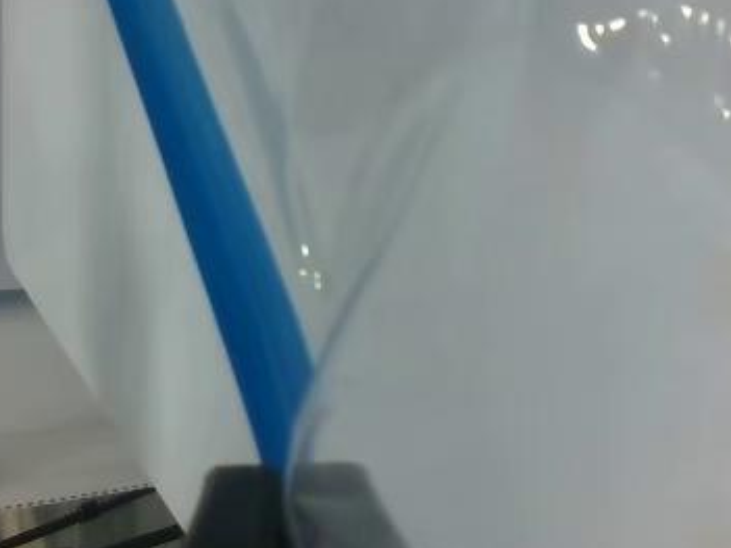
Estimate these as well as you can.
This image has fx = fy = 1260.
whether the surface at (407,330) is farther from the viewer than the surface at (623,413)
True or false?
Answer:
true
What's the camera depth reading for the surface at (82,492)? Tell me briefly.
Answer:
The camera is 138.9 centimetres from the surface at (82,492).
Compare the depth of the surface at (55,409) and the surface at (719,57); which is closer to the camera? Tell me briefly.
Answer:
I'd say the surface at (719,57).
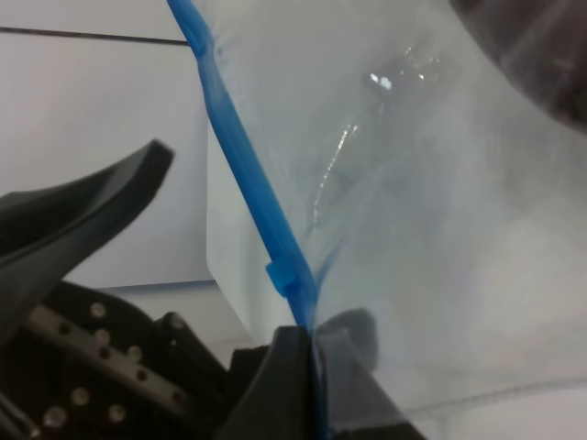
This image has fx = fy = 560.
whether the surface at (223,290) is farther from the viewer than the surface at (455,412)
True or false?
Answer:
true
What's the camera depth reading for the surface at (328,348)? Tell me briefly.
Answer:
The camera is 10.3 centimetres from the surface at (328,348).
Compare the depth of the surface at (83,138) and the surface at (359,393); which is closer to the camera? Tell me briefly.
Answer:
I'd say the surface at (359,393).
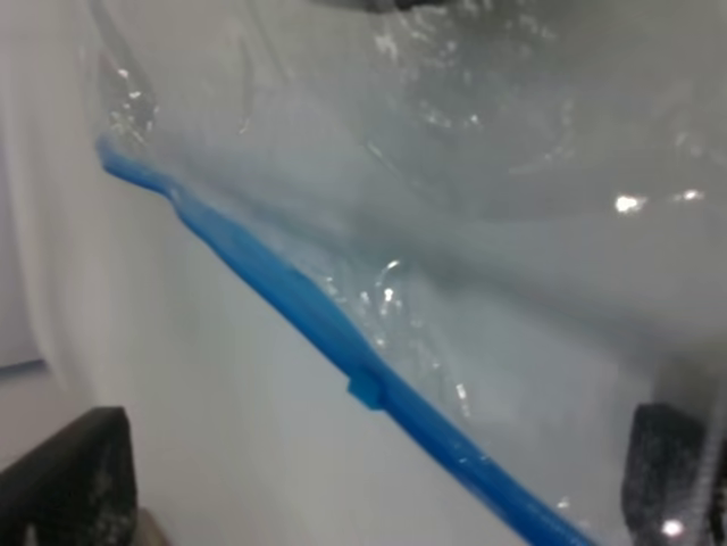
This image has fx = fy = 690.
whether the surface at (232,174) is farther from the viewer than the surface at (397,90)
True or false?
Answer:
true
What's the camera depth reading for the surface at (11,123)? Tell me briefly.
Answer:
The camera is 55.9 centimetres from the surface at (11,123).
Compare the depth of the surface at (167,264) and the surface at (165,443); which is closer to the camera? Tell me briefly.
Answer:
I'd say the surface at (167,264).
